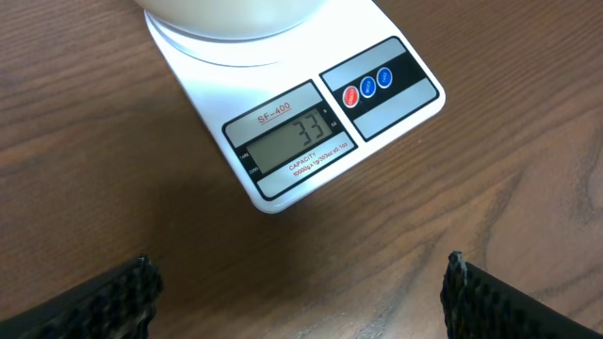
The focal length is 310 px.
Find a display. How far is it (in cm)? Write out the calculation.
Location: (306, 130)
Opposite edges: (254, 160), (324, 119)
Apparent size = √((324 - 254)² + (160 - 119)²) = 81 px
Actual size ≈ 5.1 cm
Depth = focal length × actual size / apparent size = 310 × 5.1 / 81 = 19.5 cm
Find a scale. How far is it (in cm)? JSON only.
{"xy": [308, 94], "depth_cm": 19.7}
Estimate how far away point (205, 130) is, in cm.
20.7
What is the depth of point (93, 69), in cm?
21.9
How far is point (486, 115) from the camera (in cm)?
22.3
